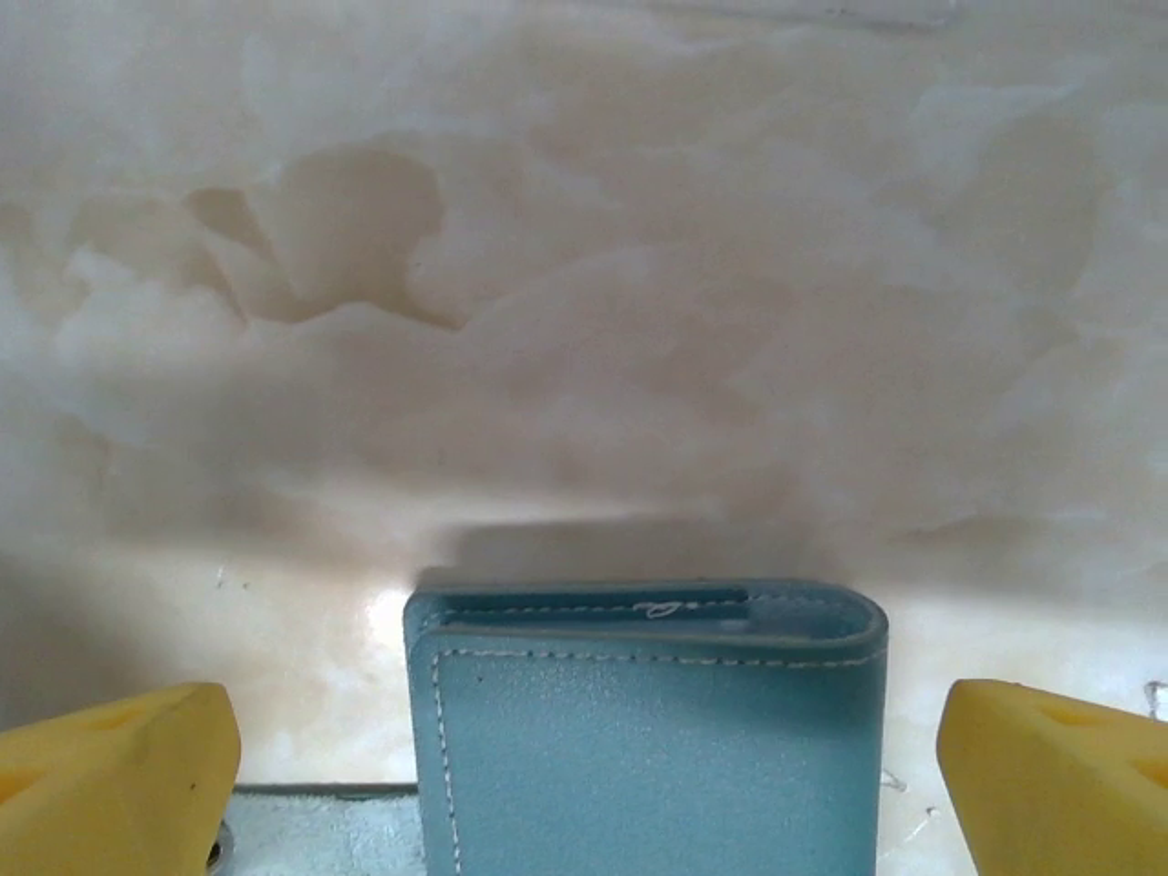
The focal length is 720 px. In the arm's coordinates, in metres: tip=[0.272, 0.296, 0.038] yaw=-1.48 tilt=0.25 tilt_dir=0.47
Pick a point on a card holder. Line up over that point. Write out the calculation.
Card holder: pixel (639, 732)
Where the gripper would land: (594, 679)
Offset right in the picture ~ 0.006 m
Offset up in the picture ~ -0.009 m
Picture right, in the arm's axes = (cos(yaw), sin(yaw)) = (cos(-1.48), sin(-1.48)) = (0.091, -0.996)
Picture up, in the arm's axes = (-sin(yaw), cos(yaw)) = (0.996, 0.091)
Move = offset right * picture right + offset up * picture up = 0.006 * (0.091, -0.996) + (-0.009) * (0.996, 0.091) = (-0.008, -0.007) m
Goal = tip + move = (0.272, 0.296) + (-0.008, -0.007) = (0.264, 0.289) m
Length of the move = sqrt((-0.008)**2 + (-0.007)**2) = 0.011 m
Lined up before moving (within 0.02 m)? 0.011 < 0.02, so yes
